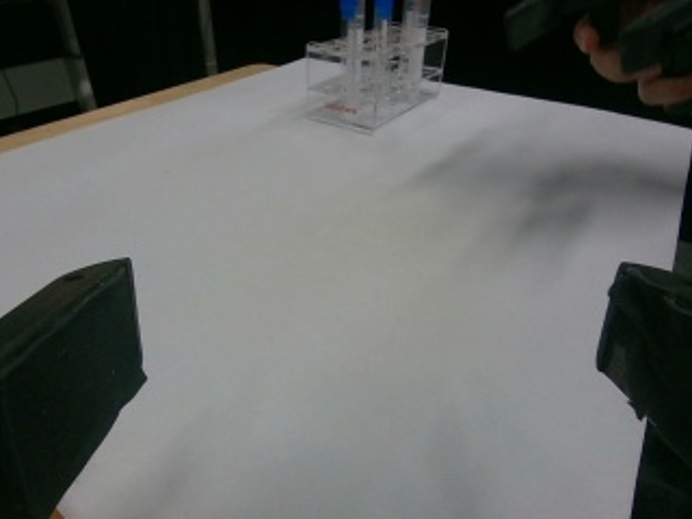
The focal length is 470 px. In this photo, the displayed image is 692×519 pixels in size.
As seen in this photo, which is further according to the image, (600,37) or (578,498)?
(600,37)

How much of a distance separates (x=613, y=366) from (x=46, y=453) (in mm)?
92

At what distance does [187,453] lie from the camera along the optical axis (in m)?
0.178

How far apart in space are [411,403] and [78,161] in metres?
0.353

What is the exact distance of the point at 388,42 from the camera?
0.521 metres

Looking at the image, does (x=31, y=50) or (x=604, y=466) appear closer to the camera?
(x=604, y=466)

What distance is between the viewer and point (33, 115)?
1.774 m

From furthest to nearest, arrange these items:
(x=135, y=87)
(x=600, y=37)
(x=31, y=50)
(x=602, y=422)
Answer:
(x=135, y=87)
(x=31, y=50)
(x=600, y=37)
(x=602, y=422)

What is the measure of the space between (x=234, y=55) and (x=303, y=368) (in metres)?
1.539

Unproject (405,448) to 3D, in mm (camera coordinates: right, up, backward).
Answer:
(23, -74, -185)

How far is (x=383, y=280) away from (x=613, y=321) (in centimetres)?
19.0

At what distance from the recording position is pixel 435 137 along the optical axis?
0.457 metres

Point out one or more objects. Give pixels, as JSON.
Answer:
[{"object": "clear rack", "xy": [375, 74]}]

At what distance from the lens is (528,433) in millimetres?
193

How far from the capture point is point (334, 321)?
0.799 feet

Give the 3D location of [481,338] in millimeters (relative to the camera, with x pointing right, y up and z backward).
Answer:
(67, -39, -237)

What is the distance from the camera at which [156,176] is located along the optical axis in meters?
0.374

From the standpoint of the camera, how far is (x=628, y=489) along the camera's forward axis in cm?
17.6
